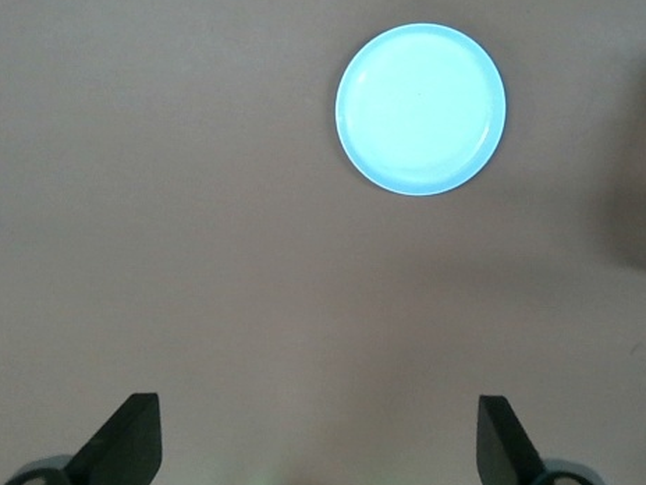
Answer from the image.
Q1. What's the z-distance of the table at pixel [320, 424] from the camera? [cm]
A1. The estimated depth of the table at pixel [320, 424] from the camera is 71.4 centimeters.

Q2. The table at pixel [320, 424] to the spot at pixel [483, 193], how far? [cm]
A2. The real-world distance between the table at pixel [320, 424] and the spot at pixel [483, 193] is approximately 36.3 centimeters.

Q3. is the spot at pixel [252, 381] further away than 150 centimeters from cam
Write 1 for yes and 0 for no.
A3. 0

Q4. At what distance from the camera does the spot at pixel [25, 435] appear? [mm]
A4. The camera is separated from the spot at pixel [25, 435] by 762 millimeters.

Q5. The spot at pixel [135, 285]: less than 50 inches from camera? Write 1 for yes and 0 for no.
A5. 1

